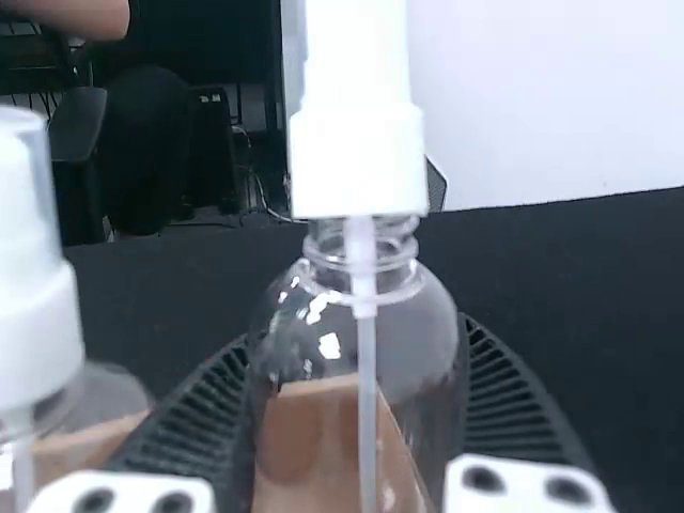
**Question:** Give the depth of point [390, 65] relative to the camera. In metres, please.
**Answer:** 0.095

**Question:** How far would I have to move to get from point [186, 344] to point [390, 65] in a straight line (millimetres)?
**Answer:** 181

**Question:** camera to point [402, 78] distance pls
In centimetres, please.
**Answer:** 9.8

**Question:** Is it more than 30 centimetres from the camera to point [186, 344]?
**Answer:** No.

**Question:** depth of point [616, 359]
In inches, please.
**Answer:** 9.3

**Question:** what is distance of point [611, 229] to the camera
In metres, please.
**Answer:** 0.319

